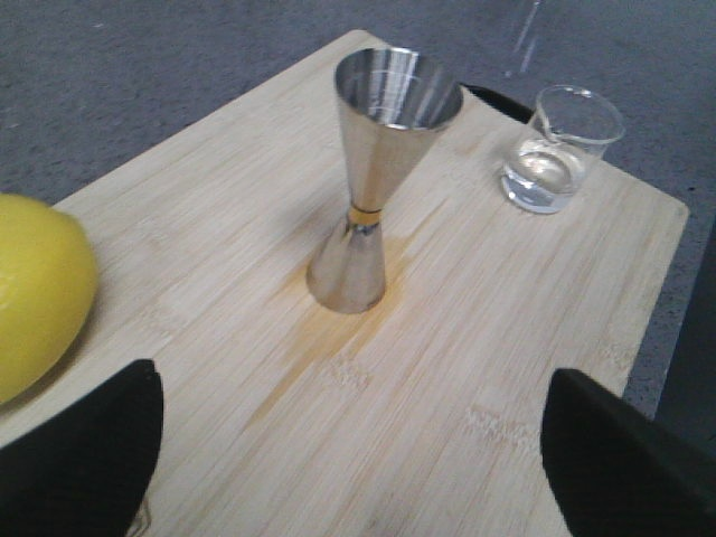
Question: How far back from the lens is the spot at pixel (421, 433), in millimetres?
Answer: 232 mm

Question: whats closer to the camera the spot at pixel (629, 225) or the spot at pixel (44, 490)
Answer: the spot at pixel (44, 490)

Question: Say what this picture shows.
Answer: It shows a metal jigger and a small clear glass vessel on a light wooden board, with part of a yellow object at the left and dark gripper fingers in the lower corners.

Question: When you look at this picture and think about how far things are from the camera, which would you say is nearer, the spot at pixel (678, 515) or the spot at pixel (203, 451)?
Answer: the spot at pixel (678, 515)

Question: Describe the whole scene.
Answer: A pale wooden board lies on a dark, speckled surface, with a shiny metal double-ended jigger standing on it and a small clear glass vessel near its far corner. A rounded yellow object, possibly a lemon, is partly visible at the left edge. Two dark gripper fingers reach in from the bottom corners, and a brownish wet-looking stain marks the wood around the jigger.

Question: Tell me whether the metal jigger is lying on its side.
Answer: No, the jigger is standing upright.

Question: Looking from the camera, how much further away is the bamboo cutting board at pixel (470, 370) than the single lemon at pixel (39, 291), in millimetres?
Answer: 68 mm

